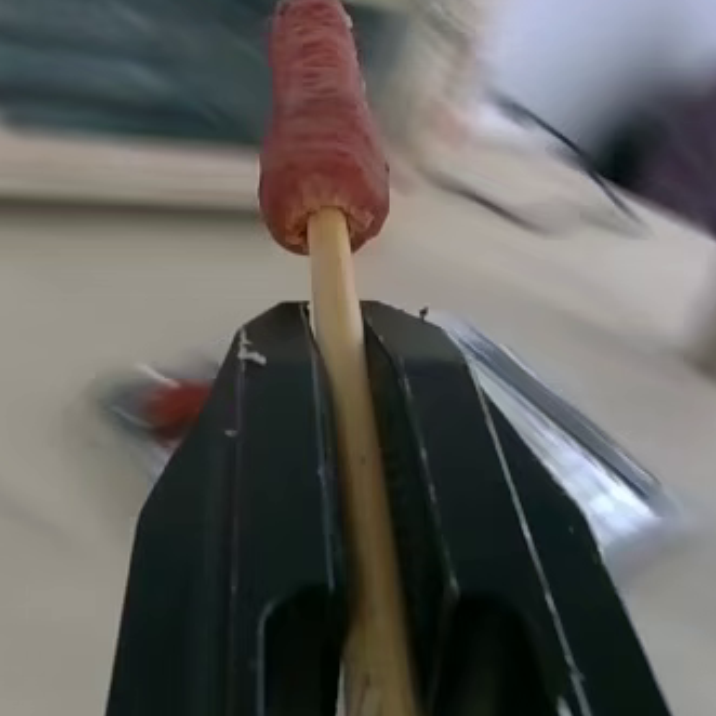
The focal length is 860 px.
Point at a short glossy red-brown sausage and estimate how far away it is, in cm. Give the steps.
Location: (323, 124)
Opposite edges: (269, 122), (375, 122)
Size in pixels = 375 - 269 = 106 px
True size ~ 1.6 cm
Depth = focal length * true size / size in pixels = 860 * 1.6 / 106 = 13.0 cm
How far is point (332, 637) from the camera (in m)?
0.061
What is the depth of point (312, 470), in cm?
6.7
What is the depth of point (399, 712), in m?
0.063
